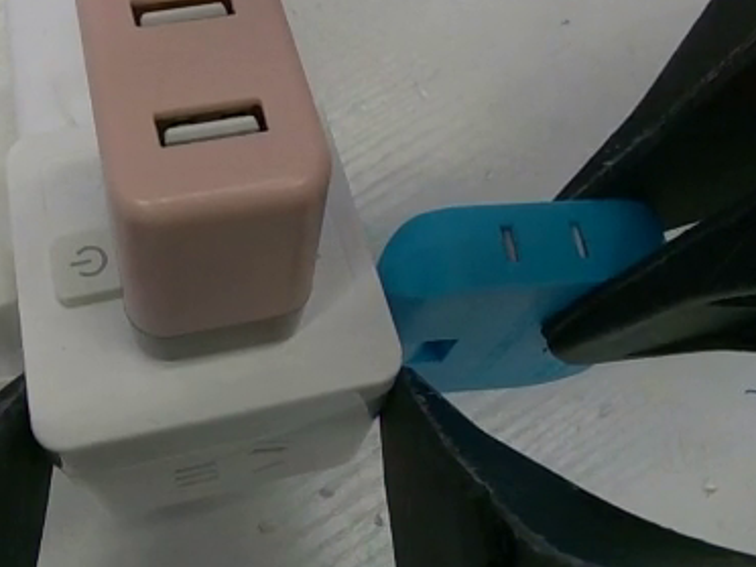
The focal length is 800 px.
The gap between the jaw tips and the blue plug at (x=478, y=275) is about 51 millimeters.
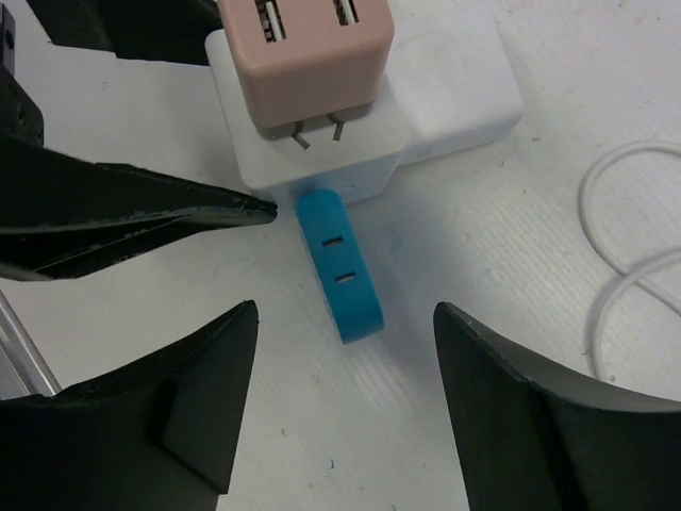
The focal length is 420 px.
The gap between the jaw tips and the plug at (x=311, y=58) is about 84 millimeters.
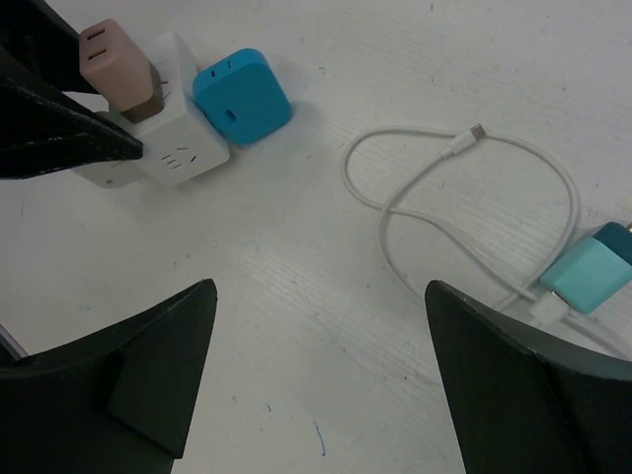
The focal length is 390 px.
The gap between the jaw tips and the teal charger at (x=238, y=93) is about 173 millimeters.
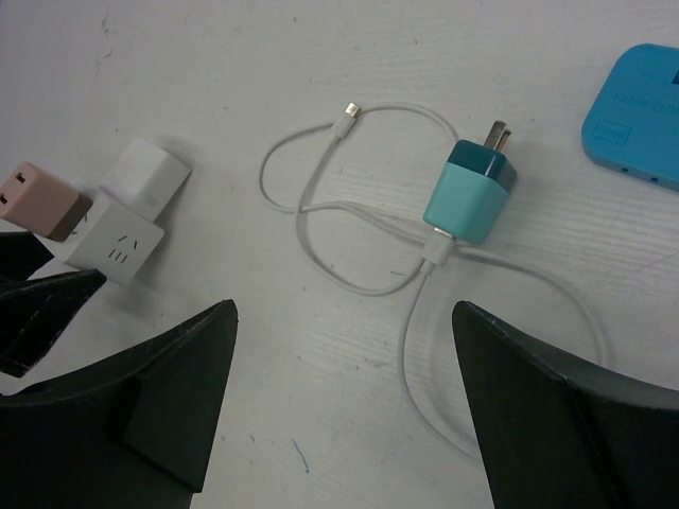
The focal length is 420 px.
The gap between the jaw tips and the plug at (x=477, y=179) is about 96 millimeters.
